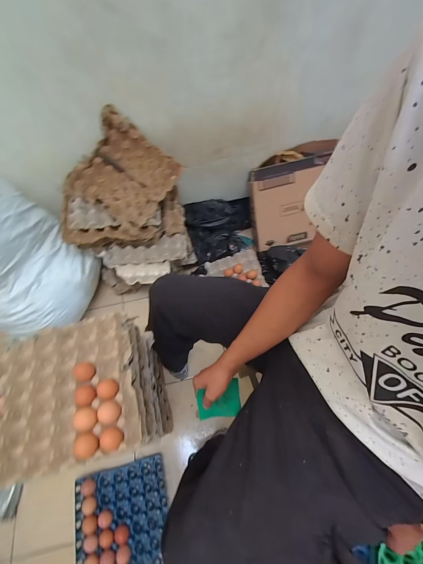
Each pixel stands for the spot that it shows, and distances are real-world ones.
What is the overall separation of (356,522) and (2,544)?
3.554 feet

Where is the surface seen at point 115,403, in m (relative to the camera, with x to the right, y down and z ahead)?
(-0.203, 0.257, 0.476)

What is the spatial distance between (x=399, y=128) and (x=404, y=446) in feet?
1.103

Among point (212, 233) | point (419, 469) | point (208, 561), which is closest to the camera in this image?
point (419, 469)

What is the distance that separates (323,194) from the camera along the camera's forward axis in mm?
279

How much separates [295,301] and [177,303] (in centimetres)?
28.5

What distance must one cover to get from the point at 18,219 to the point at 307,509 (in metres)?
1.032

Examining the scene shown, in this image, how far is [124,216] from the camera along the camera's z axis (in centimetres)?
79.8

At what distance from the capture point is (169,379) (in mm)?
945

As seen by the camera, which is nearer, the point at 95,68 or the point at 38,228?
the point at 95,68

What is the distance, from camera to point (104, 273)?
3.433ft

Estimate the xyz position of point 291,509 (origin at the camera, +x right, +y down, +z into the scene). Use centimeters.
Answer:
(11.3, 32.6, 32.5)

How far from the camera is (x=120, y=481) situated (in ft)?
2.436

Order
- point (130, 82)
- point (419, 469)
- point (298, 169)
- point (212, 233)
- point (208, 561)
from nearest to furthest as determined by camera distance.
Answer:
point (419, 469)
point (208, 561)
point (130, 82)
point (298, 169)
point (212, 233)

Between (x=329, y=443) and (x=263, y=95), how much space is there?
1.114 meters

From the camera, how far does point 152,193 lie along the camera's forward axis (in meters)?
0.835

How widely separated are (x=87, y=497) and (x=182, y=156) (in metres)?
1.337

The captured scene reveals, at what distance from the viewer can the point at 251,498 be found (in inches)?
14.05

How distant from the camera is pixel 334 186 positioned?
0.265m

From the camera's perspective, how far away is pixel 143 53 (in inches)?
29.21

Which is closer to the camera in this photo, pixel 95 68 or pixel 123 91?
pixel 95 68

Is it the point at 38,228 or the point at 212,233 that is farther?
the point at 212,233

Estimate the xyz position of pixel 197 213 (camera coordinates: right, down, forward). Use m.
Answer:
(-0.076, -0.337, 1.213)
